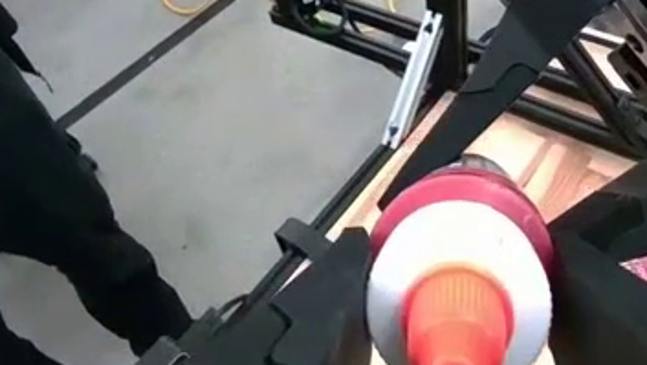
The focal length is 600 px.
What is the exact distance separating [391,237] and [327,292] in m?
0.01

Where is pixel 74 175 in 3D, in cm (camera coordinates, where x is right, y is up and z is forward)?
(-38.4, 1.3, 98.9)

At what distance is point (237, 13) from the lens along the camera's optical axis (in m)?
2.44

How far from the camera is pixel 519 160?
2.023 feet

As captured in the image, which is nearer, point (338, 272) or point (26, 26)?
point (338, 272)

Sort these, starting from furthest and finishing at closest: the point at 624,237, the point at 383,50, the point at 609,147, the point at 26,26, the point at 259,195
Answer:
the point at 26,26 > the point at 259,195 > the point at 383,50 > the point at 609,147 > the point at 624,237

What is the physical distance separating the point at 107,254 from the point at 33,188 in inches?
9.44

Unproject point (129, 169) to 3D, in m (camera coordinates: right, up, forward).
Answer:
(-0.602, 0.043, 1.973)

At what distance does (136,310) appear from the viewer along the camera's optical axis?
1.25m

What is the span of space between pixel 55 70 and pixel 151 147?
65.1cm

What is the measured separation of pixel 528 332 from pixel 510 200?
2.2 centimetres

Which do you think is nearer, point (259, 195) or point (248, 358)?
point (248, 358)

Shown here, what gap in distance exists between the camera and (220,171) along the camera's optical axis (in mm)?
1892

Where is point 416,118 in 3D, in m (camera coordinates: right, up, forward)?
(0.110, 0.075, 0.683)

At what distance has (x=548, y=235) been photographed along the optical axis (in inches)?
3.76

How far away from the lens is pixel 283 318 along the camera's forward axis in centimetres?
7.5

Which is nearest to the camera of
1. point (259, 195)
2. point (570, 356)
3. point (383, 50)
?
point (570, 356)

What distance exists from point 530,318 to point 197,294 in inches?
63.17

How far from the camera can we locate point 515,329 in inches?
3.34

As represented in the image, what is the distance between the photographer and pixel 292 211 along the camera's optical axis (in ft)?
5.69

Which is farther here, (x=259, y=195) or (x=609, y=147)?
(x=259, y=195)

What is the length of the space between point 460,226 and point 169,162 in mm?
1936

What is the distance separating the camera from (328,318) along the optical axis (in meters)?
0.07
